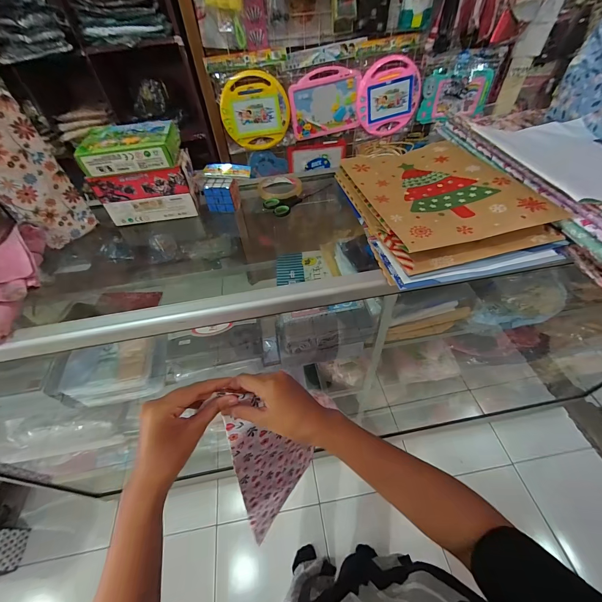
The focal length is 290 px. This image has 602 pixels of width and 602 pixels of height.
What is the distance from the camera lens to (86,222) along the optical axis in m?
0.55

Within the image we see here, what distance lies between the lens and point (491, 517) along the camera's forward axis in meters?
0.28

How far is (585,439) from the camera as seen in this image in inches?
47.64

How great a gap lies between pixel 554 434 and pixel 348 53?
1.80m

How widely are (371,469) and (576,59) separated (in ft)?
2.97

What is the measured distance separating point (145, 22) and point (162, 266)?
3.788 ft

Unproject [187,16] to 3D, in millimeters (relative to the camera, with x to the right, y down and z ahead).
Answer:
(-388, -975, 984)

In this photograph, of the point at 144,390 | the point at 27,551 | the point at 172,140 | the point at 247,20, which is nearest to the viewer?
the point at 172,140

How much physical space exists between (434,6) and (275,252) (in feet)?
3.90

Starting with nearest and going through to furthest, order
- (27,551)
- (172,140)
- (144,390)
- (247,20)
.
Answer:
(172,140)
(144,390)
(247,20)
(27,551)

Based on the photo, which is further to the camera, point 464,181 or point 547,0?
point 547,0

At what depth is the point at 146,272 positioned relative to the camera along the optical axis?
1.87 meters

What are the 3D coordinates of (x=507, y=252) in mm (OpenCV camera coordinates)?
(310, -73, 430)

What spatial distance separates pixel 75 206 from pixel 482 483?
5.312ft

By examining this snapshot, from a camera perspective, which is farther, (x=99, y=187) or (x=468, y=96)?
(x=468, y=96)

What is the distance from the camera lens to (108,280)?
6.084 feet

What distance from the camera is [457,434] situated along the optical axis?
1220 millimetres

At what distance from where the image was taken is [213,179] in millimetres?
559

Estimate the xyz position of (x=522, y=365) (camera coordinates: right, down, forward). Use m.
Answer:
(0.731, 0.213, 0.946)

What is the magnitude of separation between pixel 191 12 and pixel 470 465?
6.481 ft

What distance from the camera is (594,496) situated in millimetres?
1141

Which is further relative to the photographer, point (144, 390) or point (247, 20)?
point (247, 20)

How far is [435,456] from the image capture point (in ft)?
3.96
